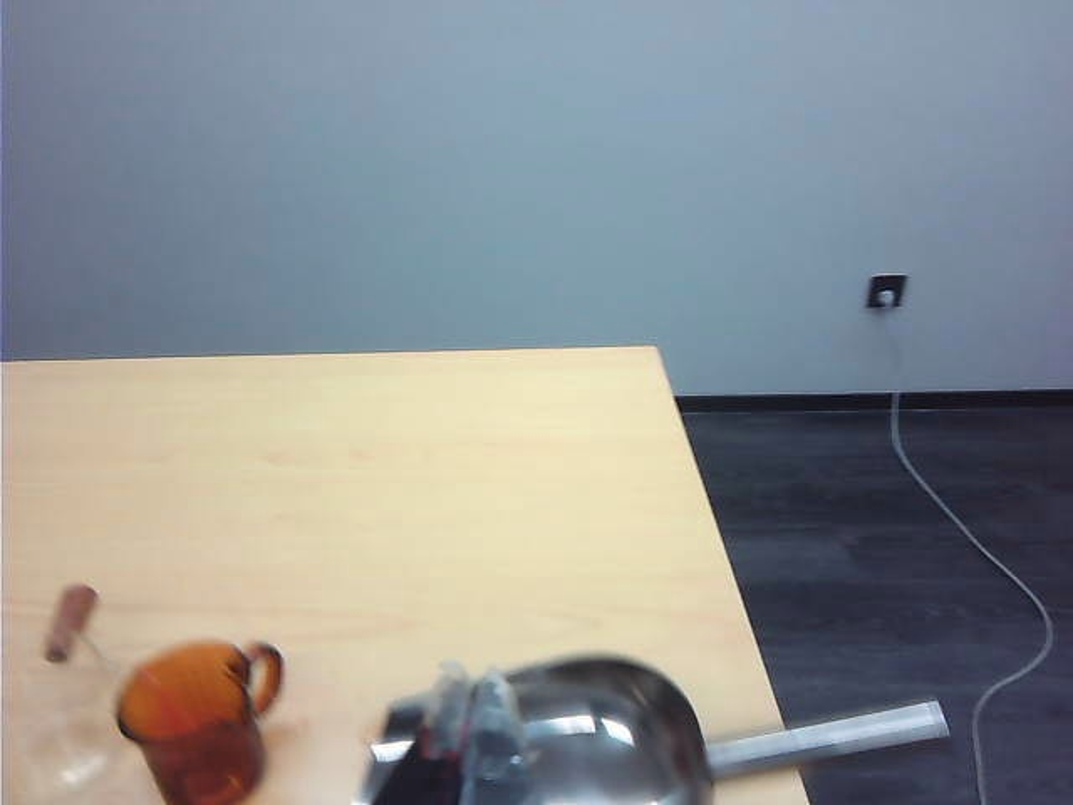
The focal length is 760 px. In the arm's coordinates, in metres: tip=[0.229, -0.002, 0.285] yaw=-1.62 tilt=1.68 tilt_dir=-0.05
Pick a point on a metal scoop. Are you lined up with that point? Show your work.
Metal scoop: pixel (596, 733)
Where the gripper would land if lowered vertically: below the picture
Error right in the picture ~ 0.022 m
Error up in the picture ~ 0.194 m
Picture right, in the arm's axes = (cos(yaw), sin(yaw)) = (cos(-1.62), sin(-1.62)) = (-0.049, -0.999)
Picture up, in the arm's axes = (-sin(yaw), cos(yaw)) = (0.999, -0.049)
Move = error right * picture right + error up * picture up = 0.022 * (-0.049, -0.999) + 0.194 * (0.999, -0.049) = (0.193, -0.031) m
Goal = tip + move = (0.229, -0.002) + (0.193, -0.031) = (0.422, -0.033) m
Distance to move = sqrt(0.193**2 + (-0.031)**2) = 0.195 m
Lined up (within 0.02 m)? 0.195 >= 0.02, so no
